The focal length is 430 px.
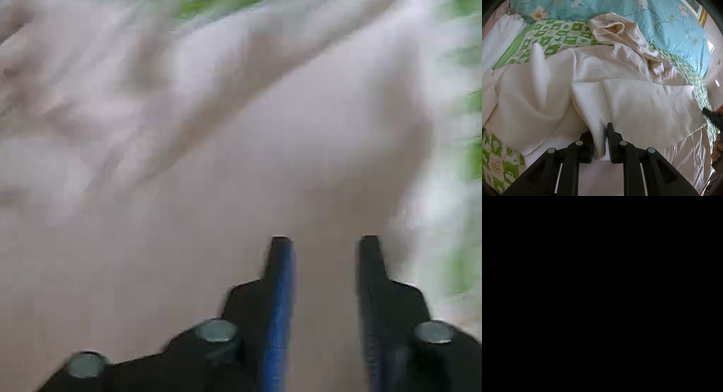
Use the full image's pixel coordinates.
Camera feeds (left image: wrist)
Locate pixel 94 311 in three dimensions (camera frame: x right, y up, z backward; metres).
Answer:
(-0.095, -0.075, -0.261)

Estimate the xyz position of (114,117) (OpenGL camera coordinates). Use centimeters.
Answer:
(-9.2, 5.3, -30.2)

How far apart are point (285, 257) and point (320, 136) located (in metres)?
0.099

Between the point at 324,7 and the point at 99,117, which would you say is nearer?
the point at 324,7

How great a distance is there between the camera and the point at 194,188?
0.251m

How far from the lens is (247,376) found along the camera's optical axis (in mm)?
80

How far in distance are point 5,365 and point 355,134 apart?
29.2cm

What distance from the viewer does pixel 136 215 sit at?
0.280m

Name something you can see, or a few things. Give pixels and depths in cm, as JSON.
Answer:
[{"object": "cream garment", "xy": [199, 224], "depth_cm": 24.1}]

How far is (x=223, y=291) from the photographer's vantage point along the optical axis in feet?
0.706

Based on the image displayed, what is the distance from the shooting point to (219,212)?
0.235 meters

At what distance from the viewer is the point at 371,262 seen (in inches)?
4.27

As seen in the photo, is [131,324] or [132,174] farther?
[132,174]

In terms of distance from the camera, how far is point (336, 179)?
193 mm

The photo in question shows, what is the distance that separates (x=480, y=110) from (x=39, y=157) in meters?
0.325

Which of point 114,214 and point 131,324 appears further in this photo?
point 114,214

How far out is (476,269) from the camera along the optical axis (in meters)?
0.142

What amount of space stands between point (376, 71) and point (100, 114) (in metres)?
0.205
